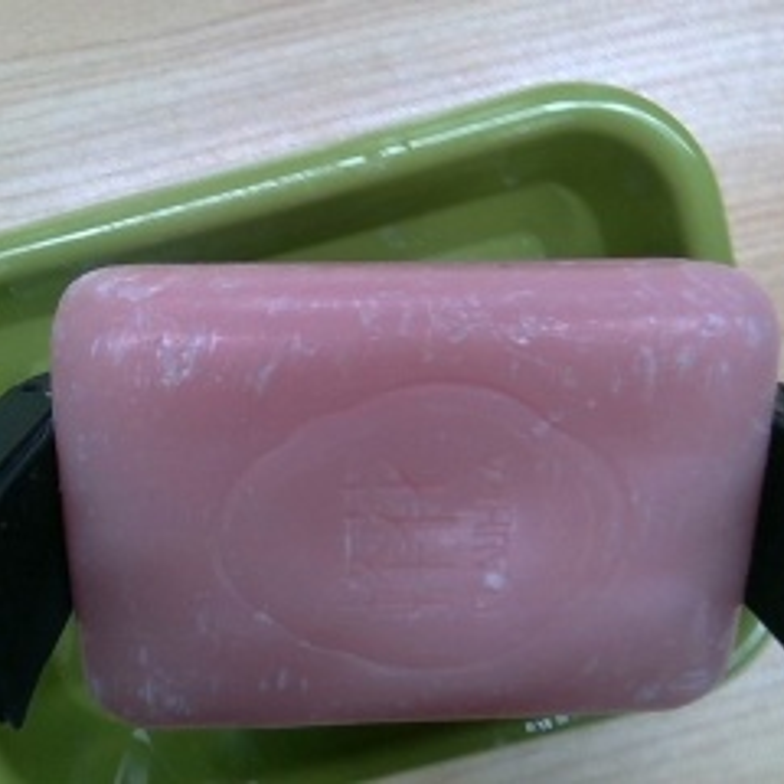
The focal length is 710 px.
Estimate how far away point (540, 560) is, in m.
0.07
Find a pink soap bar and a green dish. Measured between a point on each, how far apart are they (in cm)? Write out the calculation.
Pink soap bar: at (413, 465), depth ≈ 6.9 cm
Green dish: at (556, 171), depth ≈ 11.1 cm
Gap in the image plane ≈ 5.0 cm
Depth gap = 11.1 - 6.9 = 4.2 cm
Distance = √(gap in the image plane² + depth gap²) = √(5.0² + 4.2²) = 6.5 cm
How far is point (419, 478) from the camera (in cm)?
7.0
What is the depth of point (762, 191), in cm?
13.1
